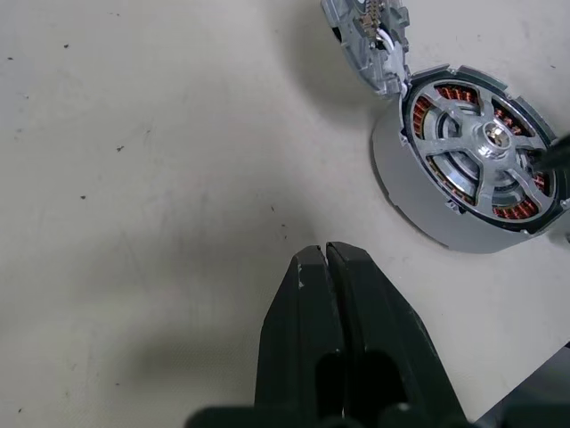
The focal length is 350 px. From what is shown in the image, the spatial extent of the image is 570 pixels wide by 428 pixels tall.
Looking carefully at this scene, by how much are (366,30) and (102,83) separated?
0.106 m

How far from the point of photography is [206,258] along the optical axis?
0.121 meters

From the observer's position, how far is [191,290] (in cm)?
11.5

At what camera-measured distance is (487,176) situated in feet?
0.484

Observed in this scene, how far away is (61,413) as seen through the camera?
0.094 meters

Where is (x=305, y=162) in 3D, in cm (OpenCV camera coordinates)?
(0.8, -2.3, 15.1)

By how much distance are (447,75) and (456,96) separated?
0.039 feet

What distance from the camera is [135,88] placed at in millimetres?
140

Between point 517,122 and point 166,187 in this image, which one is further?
point 517,122

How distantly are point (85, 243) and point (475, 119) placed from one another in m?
0.166

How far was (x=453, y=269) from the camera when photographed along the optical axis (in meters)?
0.154

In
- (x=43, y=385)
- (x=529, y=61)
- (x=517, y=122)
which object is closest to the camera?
(x=43, y=385)

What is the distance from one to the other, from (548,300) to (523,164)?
0.209 ft

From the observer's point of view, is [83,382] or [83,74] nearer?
[83,382]

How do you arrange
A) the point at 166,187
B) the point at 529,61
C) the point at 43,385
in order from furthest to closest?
the point at 529,61 → the point at 166,187 → the point at 43,385

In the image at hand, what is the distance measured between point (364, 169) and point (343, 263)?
0.295 ft

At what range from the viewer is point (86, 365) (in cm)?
10.0

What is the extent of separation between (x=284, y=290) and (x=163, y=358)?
54mm

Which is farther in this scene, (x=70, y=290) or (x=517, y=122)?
(x=517, y=122)

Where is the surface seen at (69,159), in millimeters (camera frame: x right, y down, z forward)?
(-76, -20, 122)

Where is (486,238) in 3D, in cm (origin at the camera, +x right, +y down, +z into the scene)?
(8.3, 0.9, 14.5)

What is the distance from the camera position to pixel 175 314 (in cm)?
11.1

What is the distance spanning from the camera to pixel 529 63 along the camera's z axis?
241 mm
